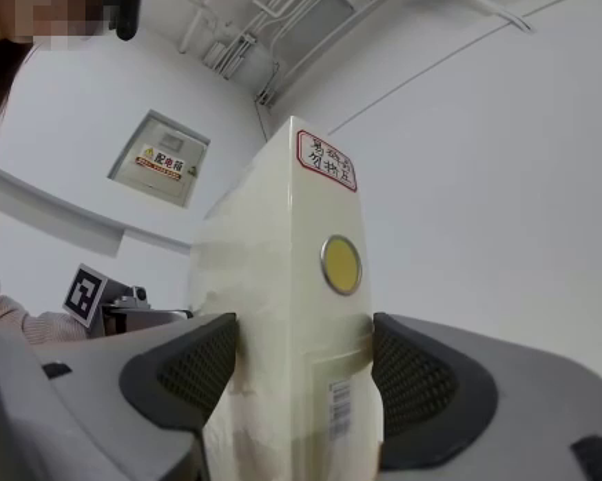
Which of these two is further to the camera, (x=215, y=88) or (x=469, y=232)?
(x=215, y=88)

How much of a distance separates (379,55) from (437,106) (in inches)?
25.66

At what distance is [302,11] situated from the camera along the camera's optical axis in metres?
1.018

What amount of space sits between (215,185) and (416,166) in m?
1.127

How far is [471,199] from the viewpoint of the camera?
20.15 inches

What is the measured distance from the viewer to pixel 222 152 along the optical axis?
4.336 ft

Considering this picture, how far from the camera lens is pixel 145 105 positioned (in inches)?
38.82

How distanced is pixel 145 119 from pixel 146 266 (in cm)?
91.0

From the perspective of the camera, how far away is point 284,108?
162.3 cm

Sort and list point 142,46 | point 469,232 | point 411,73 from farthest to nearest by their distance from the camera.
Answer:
point 142,46 > point 411,73 > point 469,232

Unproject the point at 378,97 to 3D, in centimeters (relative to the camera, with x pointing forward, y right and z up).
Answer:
(87.1, 40.1, 71.9)

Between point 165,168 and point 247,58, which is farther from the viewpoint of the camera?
point 247,58

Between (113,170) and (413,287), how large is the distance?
4.725 ft

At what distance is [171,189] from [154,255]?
0.385 metres

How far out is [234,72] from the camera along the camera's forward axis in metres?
1.454

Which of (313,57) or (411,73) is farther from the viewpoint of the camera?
(313,57)

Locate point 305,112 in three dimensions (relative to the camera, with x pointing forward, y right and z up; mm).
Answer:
(1345, 30, 934)

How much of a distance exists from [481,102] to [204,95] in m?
1.765

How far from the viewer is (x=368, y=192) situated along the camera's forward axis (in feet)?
2.651

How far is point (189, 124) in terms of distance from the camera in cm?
118.5

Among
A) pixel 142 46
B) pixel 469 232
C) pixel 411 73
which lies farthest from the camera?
pixel 142 46

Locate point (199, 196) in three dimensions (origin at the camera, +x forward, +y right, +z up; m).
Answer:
(1.151, -0.610, 0.249)

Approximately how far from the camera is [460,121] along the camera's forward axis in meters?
0.557
